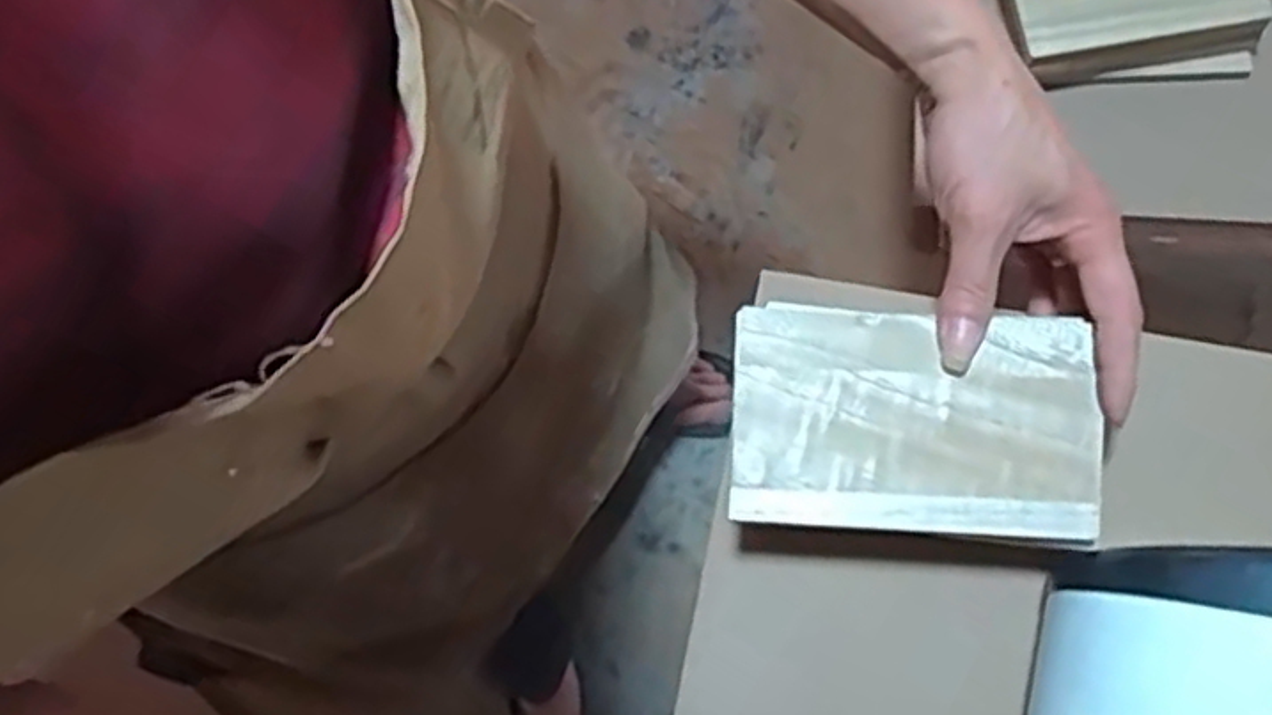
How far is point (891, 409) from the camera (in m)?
0.477
